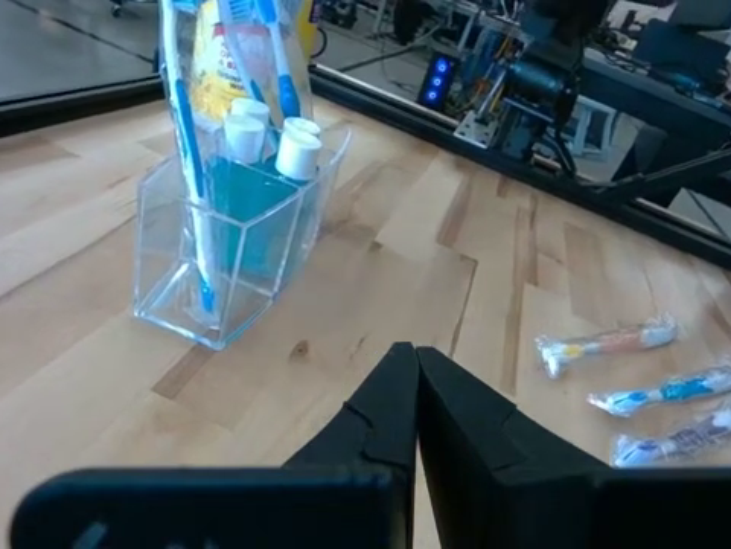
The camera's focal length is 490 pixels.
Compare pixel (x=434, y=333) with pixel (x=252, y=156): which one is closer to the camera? pixel (x=252, y=156)
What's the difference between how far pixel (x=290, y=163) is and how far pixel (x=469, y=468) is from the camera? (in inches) 5.1
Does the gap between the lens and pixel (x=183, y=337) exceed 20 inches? nope
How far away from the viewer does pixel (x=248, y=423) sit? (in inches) 7.1
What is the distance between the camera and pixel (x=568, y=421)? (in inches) 9.2
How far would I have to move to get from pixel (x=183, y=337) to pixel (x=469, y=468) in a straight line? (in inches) 6.5
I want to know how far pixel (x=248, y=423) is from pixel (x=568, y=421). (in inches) 5.9
